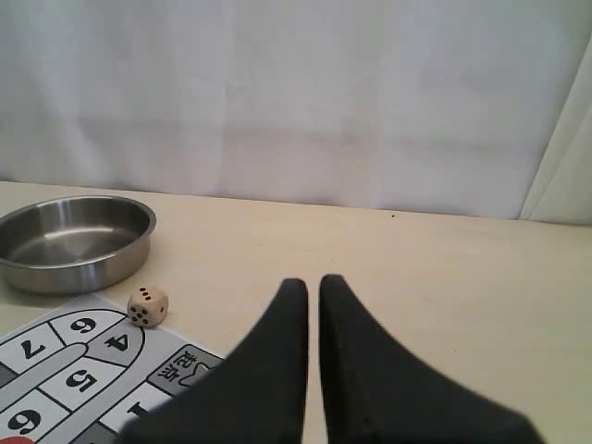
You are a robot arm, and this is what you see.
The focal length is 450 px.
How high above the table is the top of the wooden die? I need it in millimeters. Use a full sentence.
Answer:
The top of the wooden die is 29 millimeters above the table.
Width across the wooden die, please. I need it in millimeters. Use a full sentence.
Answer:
The span of the wooden die from edge to edge is 35 millimeters.
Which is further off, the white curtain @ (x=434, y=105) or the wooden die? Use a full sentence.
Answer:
Out of the white curtain @ (x=434, y=105) and the wooden die, the one further from the camera is the white curtain.
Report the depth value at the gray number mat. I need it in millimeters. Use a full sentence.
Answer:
The gray number mat is at a depth of 387 millimeters.
